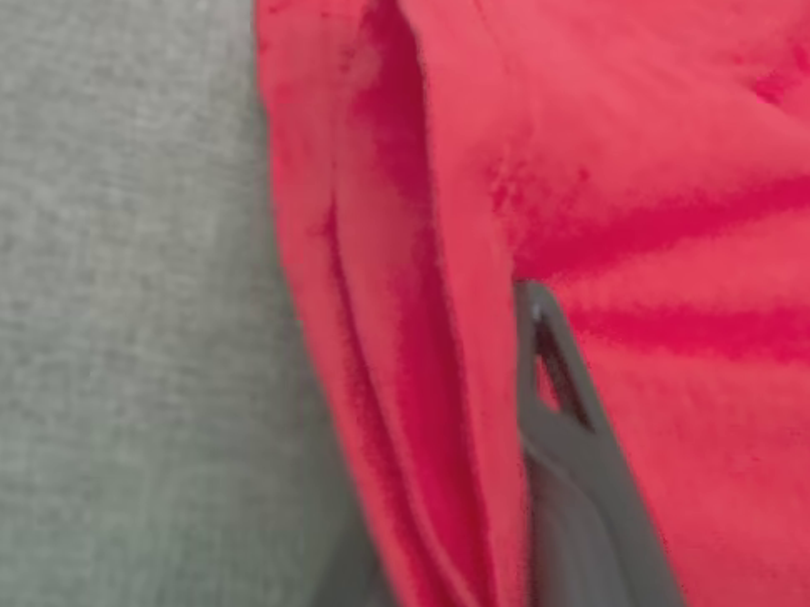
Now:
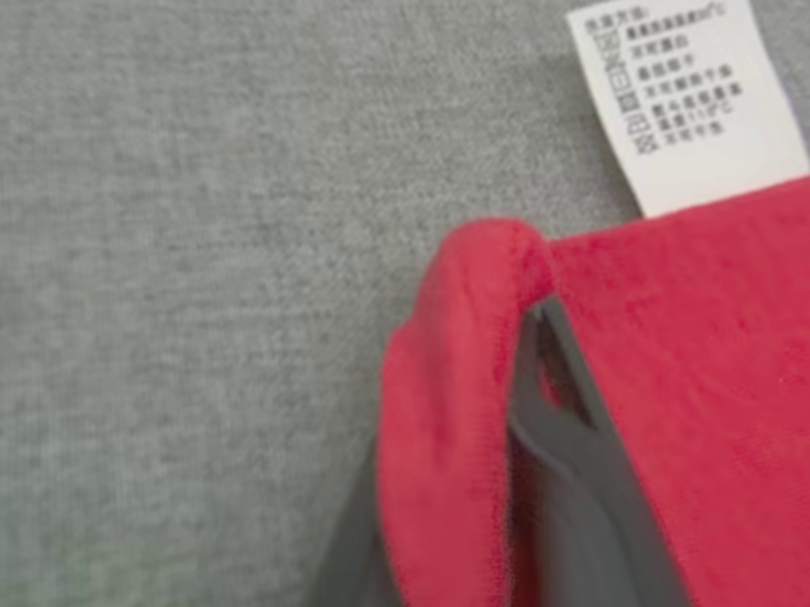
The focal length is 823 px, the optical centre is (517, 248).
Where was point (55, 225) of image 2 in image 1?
out of view
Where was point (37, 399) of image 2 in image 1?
out of view
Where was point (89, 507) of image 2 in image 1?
out of view
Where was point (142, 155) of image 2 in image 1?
out of view
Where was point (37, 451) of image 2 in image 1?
out of view
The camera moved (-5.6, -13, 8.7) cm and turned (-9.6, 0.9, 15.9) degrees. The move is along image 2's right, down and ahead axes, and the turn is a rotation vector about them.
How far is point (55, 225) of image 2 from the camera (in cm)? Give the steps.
In image 1: out of view, so can't triangulate
Depth ~ 9.4 cm
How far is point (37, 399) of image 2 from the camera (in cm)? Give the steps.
In image 1: out of view, so can't triangulate
Depth ~ 8.3 cm
